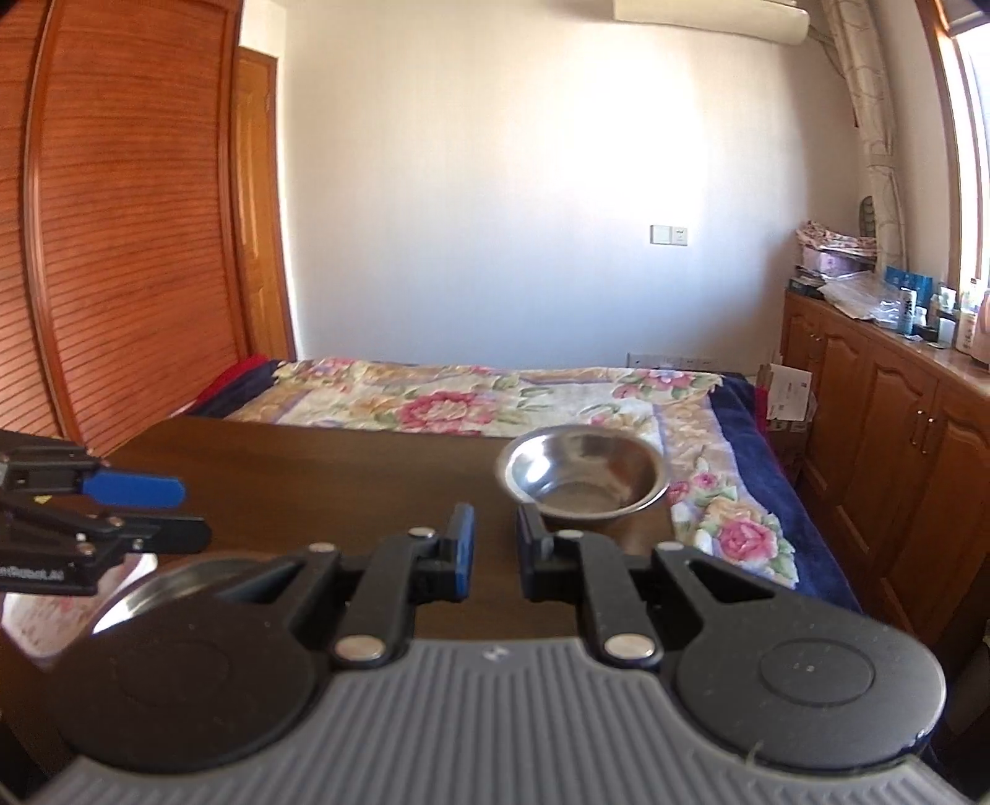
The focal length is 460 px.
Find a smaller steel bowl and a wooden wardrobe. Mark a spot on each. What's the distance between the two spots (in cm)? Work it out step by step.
Smaller steel bowl: pixel (582, 474), depth: about 36.8 cm
Wooden wardrobe: pixel (122, 314), depth: about 82.8 cm
Gap in the image plane: about 103.0 cm
Depth gap = 82.8 - 36.8 = 46.0 cm
Total distance = sqrt(gap in the image plane^2 + depth gap^2) = sqrt(103.0^2 + 46.0^2) = 112.8 cm
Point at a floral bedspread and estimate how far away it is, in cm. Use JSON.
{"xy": [661, 406], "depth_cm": 114.7}
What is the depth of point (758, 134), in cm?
152.6
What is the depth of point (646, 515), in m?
0.336
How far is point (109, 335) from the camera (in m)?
0.794
